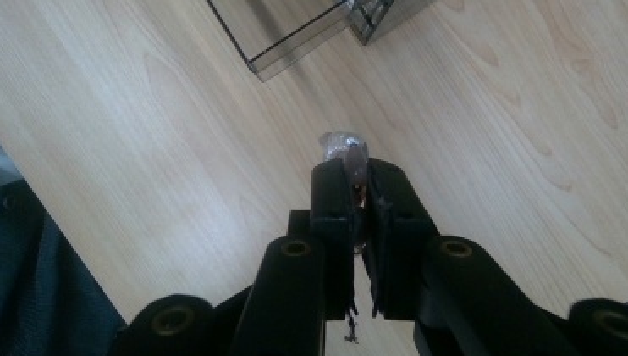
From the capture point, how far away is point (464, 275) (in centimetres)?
6.5

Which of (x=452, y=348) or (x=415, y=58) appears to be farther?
(x=415, y=58)

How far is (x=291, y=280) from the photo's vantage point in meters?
0.07

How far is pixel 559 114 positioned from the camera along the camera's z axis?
0.29 m

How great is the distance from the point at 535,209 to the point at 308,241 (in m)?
0.28

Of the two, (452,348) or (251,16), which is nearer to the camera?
(452,348)

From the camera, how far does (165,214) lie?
0.916 ft

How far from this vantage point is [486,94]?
286mm

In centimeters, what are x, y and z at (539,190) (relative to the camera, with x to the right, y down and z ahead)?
(18.2, 1.0, 29.4)

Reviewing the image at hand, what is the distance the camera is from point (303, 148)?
0.923ft

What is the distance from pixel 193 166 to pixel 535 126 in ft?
0.89

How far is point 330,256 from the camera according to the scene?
0.08 m

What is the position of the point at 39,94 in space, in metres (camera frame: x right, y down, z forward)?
(-0.201, -0.062, 0.269)

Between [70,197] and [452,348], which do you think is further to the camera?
[70,197]

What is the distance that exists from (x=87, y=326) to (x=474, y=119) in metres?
0.39

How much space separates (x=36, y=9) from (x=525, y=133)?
380 millimetres

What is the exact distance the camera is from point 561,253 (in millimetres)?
299
